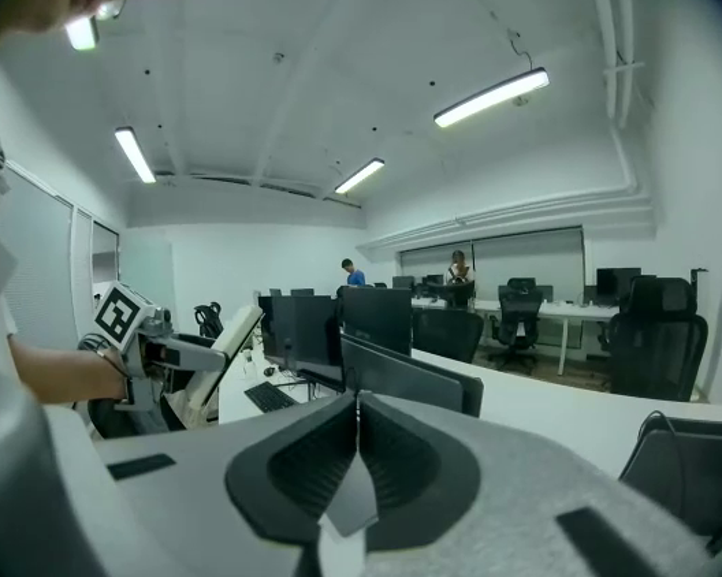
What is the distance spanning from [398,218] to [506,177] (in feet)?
7.869

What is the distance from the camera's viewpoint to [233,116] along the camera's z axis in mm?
2146

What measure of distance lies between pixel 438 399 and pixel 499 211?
2901mm

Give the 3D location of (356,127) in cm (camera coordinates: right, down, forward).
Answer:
(-6.0, -242.8, 267.1)

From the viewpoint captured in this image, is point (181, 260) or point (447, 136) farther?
point (181, 260)

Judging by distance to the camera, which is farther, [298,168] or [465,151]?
[298,168]

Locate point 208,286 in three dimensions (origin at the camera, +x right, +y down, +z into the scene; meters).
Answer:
(-2.819, -0.050, 3.293)

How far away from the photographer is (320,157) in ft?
11.312

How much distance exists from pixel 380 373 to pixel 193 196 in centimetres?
465.3

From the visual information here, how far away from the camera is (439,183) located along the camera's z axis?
11.635ft

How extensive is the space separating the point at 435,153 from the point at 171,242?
501.6 cm

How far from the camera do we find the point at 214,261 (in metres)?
3.380

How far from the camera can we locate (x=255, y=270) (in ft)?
12.605

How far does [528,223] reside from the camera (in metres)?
2.499

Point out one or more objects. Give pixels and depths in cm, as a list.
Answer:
- case (230,338): 24.9 cm

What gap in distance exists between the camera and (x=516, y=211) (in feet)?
7.526

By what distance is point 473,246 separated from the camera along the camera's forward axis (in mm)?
3448

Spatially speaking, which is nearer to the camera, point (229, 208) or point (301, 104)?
point (301, 104)
